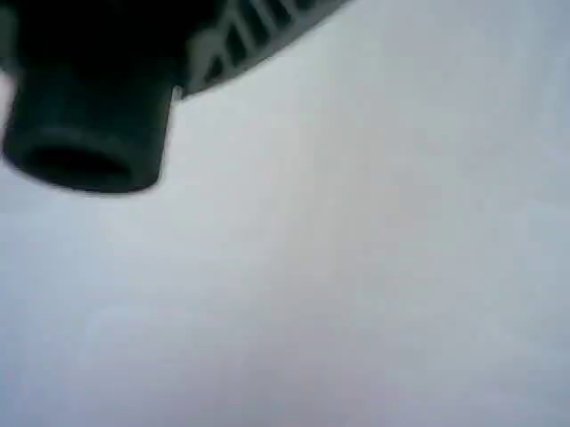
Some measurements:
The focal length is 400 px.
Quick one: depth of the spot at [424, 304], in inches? ~12.0 in
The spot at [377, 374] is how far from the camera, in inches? ~11.8 in
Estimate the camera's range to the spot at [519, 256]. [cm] ~30.8 cm
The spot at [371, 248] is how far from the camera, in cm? ~31.1 cm
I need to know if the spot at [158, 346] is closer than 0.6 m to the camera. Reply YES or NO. YES
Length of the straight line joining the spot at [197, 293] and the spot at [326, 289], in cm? ~9.9 cm
